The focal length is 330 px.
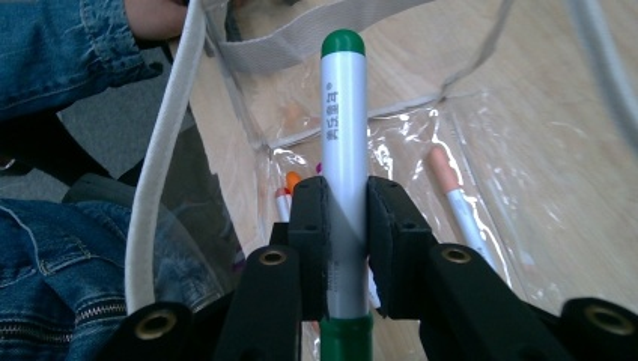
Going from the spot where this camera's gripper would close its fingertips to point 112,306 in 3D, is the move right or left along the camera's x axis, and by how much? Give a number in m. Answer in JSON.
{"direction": "left", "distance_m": 0.165}

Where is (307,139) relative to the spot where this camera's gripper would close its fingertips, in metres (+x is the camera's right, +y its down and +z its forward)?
(-0.020, -0.049, 0.228)

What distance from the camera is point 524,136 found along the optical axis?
1.073ft

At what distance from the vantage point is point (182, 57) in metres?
0.13

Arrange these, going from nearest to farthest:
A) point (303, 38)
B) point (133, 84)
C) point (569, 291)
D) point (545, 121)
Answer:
1. point (303, 38)
2. point (569, 291)
3. point (545, 121)
4. point (133, 84)

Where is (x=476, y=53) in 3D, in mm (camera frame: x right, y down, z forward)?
(174, -140, 359)

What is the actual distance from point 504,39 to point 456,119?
0.381 feet

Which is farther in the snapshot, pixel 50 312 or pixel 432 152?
pixel 432 152

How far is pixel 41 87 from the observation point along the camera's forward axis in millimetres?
349

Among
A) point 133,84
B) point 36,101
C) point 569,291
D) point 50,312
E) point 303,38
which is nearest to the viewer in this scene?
point 303,38

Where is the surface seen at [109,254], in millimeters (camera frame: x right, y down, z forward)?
(-191, 68, 296)

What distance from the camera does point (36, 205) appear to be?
0.32 m

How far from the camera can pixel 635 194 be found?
303 millimetres

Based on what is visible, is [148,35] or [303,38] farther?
[148,35]

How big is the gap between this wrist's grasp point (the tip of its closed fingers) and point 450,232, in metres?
0.23

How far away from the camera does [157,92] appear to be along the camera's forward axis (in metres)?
1.11

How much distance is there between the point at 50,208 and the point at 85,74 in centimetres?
14.9

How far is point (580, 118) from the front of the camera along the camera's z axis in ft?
1.08

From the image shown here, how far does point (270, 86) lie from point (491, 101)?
23.7cm

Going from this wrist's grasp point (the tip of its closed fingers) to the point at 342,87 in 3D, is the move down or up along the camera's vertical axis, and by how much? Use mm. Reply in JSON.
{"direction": "up", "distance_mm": 34}

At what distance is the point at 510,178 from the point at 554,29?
0.615ft

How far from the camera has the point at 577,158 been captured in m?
0.32

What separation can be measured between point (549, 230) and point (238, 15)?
410 mm

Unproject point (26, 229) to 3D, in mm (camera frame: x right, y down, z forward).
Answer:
(-240, 40, 267)

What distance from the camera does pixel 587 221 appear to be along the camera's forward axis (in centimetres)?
29.9

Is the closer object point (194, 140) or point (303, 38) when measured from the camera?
point (303, 38)

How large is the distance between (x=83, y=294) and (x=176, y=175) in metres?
0.19
